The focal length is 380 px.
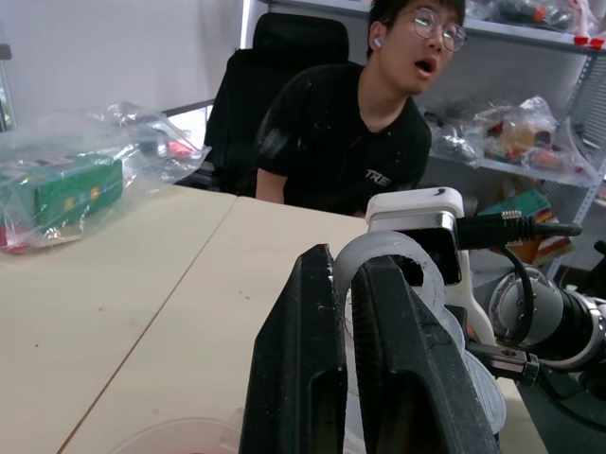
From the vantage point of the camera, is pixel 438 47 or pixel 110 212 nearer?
pixel 110 212

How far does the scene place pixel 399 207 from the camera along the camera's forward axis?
16.9 cm

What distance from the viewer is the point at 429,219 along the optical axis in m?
0.162

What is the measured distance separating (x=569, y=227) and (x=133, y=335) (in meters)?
0.357

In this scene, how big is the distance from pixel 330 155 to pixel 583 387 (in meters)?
0.698

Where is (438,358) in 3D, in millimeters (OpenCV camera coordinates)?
(23, 22, 62)

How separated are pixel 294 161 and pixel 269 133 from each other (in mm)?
91

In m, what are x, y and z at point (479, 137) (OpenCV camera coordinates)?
(0.694, -0.360, 1.461)

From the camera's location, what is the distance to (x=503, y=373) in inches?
6.16

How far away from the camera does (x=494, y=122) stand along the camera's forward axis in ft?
4.775

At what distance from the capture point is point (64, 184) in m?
0.450

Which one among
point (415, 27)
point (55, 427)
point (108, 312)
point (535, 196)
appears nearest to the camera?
point (55, 427)

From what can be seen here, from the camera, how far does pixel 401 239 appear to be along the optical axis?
0.307 feet

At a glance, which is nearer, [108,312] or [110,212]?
[108,312]

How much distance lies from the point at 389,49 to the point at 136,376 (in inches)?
30.87

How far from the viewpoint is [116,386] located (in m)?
0.305

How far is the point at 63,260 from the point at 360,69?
746 millimetres

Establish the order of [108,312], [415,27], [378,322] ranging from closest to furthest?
[378,322] < [108,312] < [415,27]

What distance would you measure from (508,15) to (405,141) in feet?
2.599

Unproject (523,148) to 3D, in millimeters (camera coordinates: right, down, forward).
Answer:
(848, -309, 1426)

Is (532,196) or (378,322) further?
(532,196)

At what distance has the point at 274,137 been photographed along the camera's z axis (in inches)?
35.61

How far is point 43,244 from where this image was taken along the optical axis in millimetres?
440
